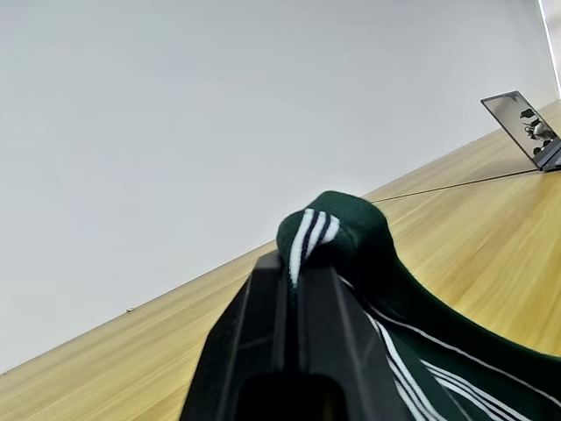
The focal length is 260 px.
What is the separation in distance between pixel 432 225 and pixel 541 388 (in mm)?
414

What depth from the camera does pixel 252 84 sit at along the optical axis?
0.77m

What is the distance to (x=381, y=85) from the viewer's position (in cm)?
94.4

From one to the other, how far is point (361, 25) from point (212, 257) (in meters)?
0.90

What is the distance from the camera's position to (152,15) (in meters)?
0.67

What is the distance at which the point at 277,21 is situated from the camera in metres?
0.78

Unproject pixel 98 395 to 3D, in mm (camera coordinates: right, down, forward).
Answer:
(-254, 227, 360)

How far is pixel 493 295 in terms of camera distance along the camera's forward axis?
0.29m

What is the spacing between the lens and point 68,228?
64.1cm

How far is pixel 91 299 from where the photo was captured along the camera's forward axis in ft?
2.20

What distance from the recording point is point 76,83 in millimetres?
628

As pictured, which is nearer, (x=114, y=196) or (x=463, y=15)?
(x=114, y=196)

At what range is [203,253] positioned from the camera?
76.7 cm

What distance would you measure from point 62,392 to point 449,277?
22.89 inches

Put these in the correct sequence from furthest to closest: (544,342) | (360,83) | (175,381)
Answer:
(360,83) → (175,381) → (544,342)

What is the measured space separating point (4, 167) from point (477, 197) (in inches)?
40.23

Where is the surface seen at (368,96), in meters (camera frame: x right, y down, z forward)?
(0.293, -0.463, 0.930)

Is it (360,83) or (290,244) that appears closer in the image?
(290,244)

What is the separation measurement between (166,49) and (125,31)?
0.10 m

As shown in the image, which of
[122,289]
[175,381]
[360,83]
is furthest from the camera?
[360,83]

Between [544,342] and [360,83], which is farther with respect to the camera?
[360,83]

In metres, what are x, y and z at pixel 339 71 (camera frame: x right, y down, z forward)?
(0.181, -0.518, 0.877)

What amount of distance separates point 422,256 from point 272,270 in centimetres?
42.0
